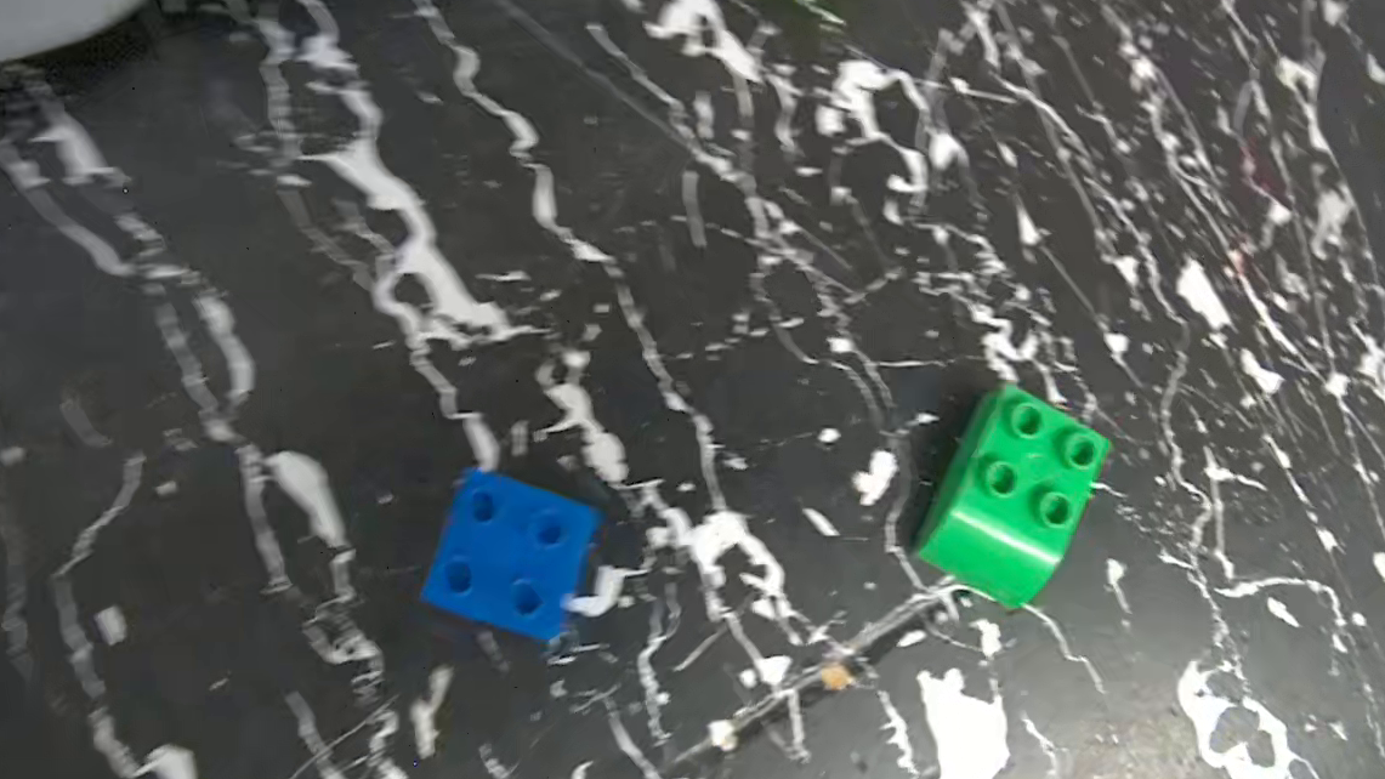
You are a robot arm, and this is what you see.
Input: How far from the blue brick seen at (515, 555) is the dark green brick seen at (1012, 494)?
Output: 12.3 centimetres.
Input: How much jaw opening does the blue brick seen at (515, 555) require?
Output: 3.5 centimetres.
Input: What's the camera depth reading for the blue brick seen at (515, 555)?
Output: 19.4 centimetres.
